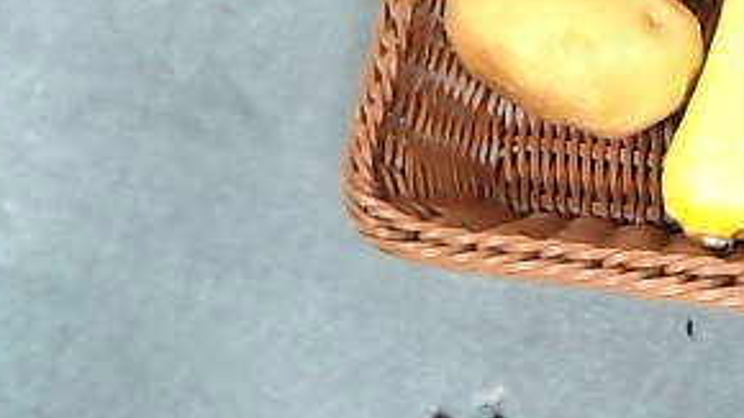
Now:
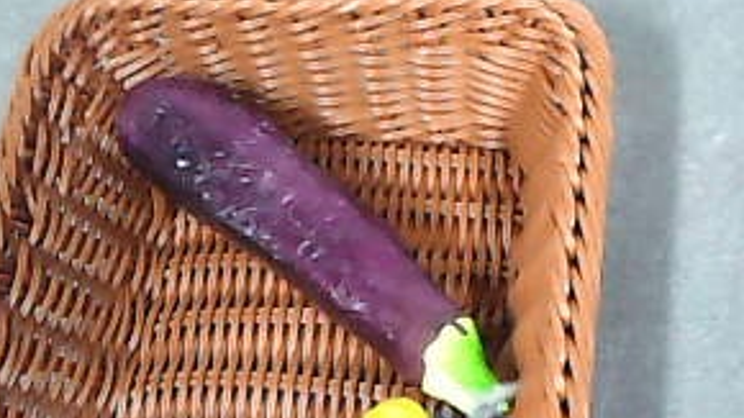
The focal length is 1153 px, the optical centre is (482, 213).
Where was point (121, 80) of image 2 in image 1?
out of view
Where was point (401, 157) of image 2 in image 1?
out of view
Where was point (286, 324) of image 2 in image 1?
out of view
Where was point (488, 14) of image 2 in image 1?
out of view
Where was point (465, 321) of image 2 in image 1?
out of view
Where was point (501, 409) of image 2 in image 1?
out of view
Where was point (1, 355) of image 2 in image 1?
out of view
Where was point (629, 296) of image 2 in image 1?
out of view
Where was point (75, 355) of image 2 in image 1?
out of view
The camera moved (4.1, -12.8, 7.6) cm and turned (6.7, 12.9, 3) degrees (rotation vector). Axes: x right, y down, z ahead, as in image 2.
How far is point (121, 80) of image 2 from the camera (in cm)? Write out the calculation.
Match in image 1: out of view, so can't triangulate
Depth by eye ≈ 40.0 cm
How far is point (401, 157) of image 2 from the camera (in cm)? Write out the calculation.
Match in image 1: out of view, so can't triangulate
Depth by eye ≈ 40.9 cm
